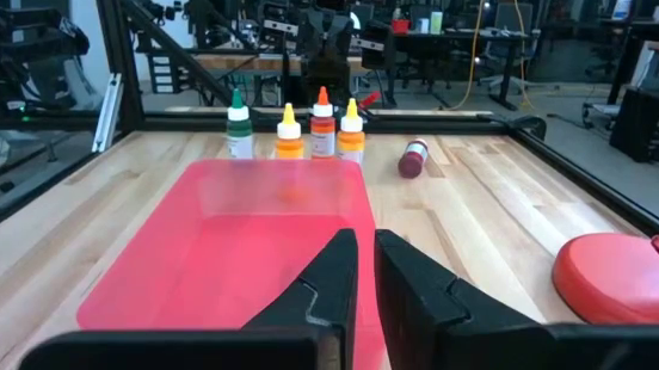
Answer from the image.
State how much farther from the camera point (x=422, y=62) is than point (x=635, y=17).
1.17 m.

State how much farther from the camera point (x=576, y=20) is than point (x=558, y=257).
4.14 m.

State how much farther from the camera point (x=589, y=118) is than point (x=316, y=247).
3.51 m.

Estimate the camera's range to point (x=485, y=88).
5.00 m.

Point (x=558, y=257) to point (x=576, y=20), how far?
5.33 m.

